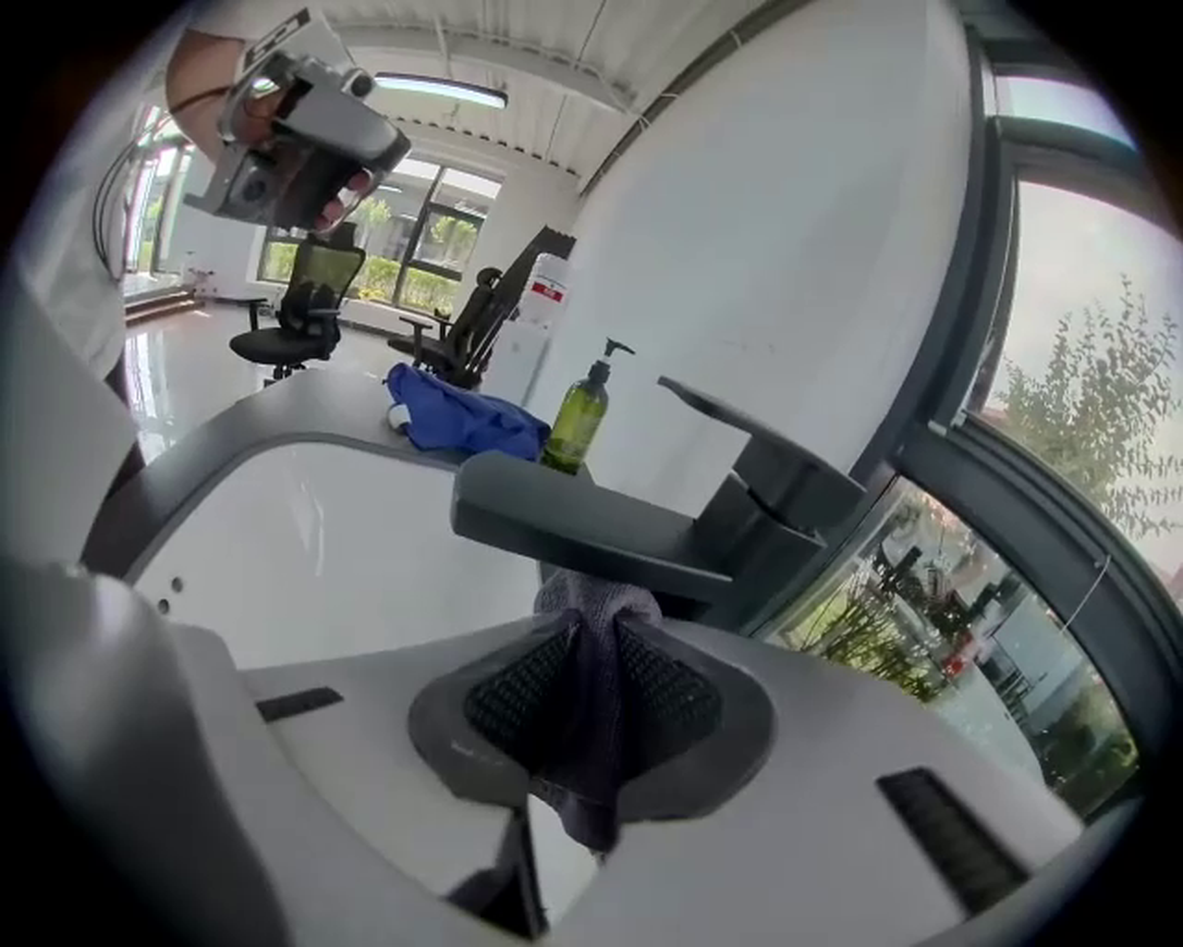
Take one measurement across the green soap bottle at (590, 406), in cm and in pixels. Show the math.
Actual size ≈ 6.0 cm
Endpoints: (564, 396), (605, 413)
Size in the image = √((605 − 564)² + (413 − 396)²) = 44 px
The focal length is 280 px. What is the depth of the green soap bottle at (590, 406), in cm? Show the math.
Distance = focal length × actual size / size in the image = 280 × 6.0 / 44 = 38.2 cm
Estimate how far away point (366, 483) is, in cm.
22.7
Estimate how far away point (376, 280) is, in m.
2.887
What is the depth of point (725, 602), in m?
0.109
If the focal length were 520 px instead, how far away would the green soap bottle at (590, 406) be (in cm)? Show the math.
Distance = focal length × actual size / size in the image = 520 × 6.0 / 44 = 70.9 cm
